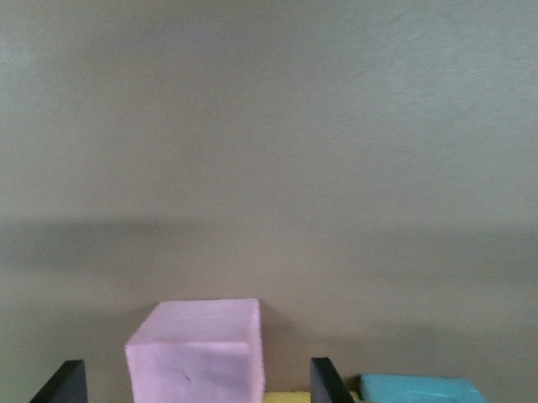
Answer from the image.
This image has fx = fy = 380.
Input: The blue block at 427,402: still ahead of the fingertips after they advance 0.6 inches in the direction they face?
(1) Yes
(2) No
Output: 1
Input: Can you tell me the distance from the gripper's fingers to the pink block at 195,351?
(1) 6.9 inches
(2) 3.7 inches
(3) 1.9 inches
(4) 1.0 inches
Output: 4
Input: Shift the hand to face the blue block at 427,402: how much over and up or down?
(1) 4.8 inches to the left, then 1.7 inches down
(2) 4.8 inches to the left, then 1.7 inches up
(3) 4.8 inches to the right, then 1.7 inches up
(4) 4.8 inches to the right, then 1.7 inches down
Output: 4
